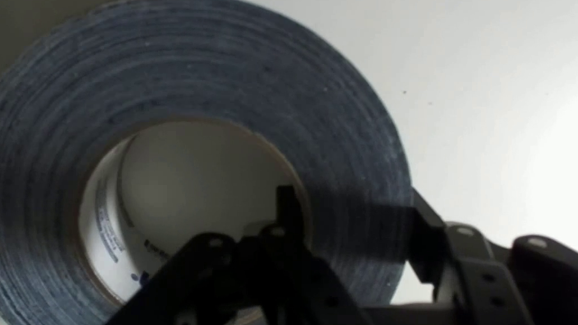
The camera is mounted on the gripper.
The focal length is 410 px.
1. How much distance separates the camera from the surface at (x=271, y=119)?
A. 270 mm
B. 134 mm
B
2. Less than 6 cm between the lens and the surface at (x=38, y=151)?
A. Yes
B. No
B
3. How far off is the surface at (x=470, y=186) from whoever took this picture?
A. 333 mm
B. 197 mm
B
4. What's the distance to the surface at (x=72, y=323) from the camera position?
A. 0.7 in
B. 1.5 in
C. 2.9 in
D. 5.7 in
D
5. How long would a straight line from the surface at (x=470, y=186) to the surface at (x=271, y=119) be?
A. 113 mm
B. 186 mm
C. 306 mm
A
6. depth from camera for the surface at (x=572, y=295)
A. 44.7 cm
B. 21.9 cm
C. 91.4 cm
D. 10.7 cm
D
